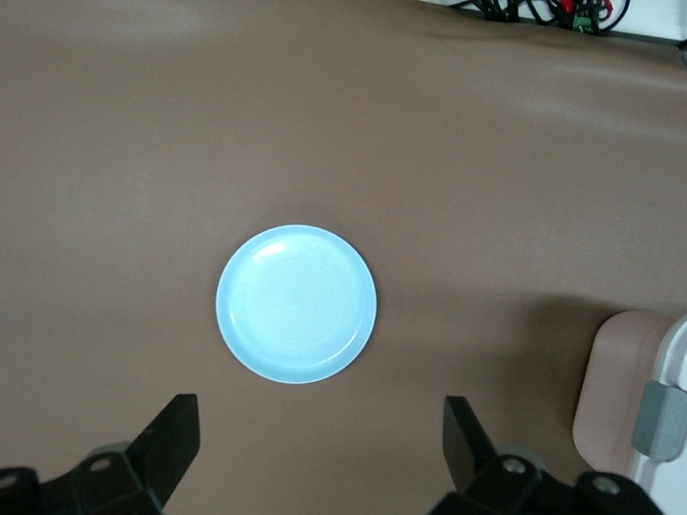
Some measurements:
What's the extra depth of point (275, 232) beyond point (447, 430)? Report lengths in meters. Round it. Answer: 0.34
Give me the direct distance from point (508, 353) to point (71, 17). Report lengths in meters. Round it. Answer: 0.66
Of the two, point (618, 416) and point (71, 227), which one is farther back? Answer: point (71, 227)
what depth is point (145, 137) at
Report lengths in meters. Round it. Answer: 0.49
Let me know whether point (71, 17) is farther from the camera than 0.9 meters. Answer: no
